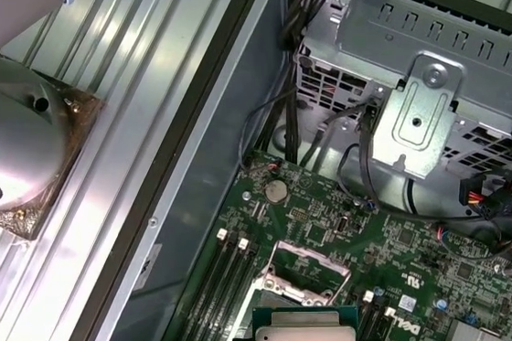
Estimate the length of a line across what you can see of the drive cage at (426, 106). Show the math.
Actual size ~ 12.1 cm
Endpoints: (403, 173), (458, 16)
Size in the image = sqrt((458 - 403)**2 + (173 - 16)**2) = 166 px
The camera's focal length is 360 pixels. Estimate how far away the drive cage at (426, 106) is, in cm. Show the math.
Distance = focal length * actual size / size in the image = 360 * 12.1 / 166 = 26.2 cm
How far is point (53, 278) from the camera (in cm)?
35.5
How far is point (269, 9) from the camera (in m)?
0.209
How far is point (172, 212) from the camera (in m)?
0.197
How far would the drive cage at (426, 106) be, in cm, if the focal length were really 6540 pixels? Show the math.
Distance = focal length * actual size / size in the image = 6540 * 12.1 / 166 = 476.7 cm
